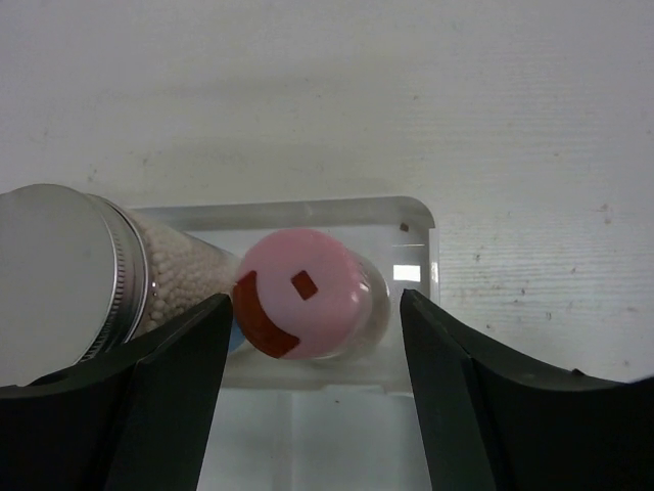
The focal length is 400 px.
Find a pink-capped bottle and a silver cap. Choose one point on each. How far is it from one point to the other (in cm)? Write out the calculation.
Pink-capped bottle: at (310, 299), depth ~ 13.7 cm
Silver cap: at (74, 276), depth ~ 10.6 cm
Gap in the image plane ~ 6.2 cm
Depth gap = 13.7 - 10.6 = 3.1 cm
Straight-line distance = sqrt(gap in the image plane**2 + depth gap**2) = sqrt(6.2**2 + 3.1**2) = 6.9 cm
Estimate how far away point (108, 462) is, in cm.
6.8
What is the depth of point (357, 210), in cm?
23.7
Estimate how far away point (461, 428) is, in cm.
8.1
